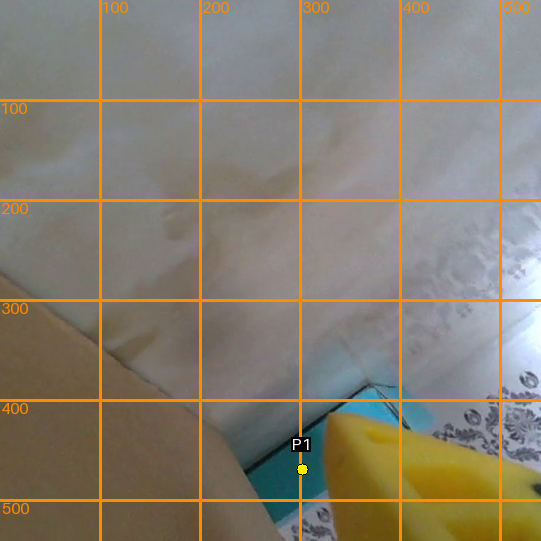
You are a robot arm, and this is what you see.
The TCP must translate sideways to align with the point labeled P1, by 1.7 in to the right.
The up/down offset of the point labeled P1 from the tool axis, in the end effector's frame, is 5.2 in down.
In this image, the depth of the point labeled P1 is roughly 9.6 in.
